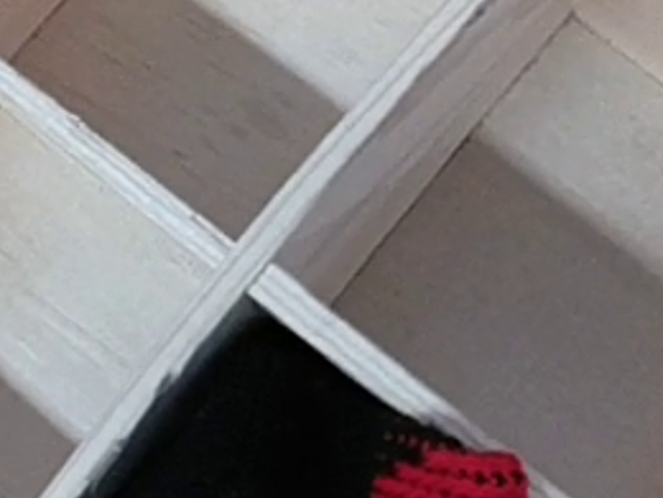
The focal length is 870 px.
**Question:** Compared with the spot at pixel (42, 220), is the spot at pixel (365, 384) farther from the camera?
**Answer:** no

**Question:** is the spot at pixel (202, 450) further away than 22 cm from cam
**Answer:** no

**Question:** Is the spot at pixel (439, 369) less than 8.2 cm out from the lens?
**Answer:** no

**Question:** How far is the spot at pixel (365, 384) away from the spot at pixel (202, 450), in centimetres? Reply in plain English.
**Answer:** Taking depth into account, the spot at pixel (365, 384) and the spot at pixel (202, 450) are 1.8 cm apart.

